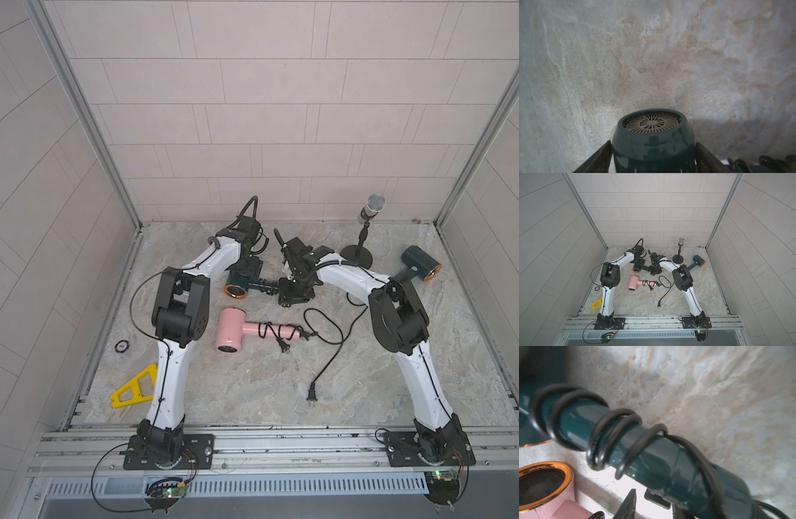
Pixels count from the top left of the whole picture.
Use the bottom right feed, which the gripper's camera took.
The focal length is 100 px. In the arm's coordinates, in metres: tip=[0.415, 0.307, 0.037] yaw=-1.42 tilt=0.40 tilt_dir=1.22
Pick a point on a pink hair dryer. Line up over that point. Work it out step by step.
Pink hair dryer: at (549, 509)
Going straight down, the gripper lands at: (659, 481)
Gap right in the image ~ -0.138 m
Gap up in the image ~ -0.047 m
Image right, in the arm's axes = (cos(yaw), sin(yaw)) = (cos(-1.42), sin(-1.42)) = (0.150, -0.989)
Image up, in the arm's axes = (-sin(yaw), cos(yaw)) = (0.989, 0.150)
Move = gap right * image right + gap up * image up = -0.138 * (0.150, -0.989) + (-0.047) * (0.989, 0.150) = (-0.067, 0.129) m
Target = tip + move = (0.415, 0.307) + (-0.067, 0.129) = (0.348, 0.436) m
Length of the move = sqrt((-0.067)**2 + 0.129**2) = 0.145 m
Lined up already (within 0.02 m)? 0.145 >= 0.02, so no
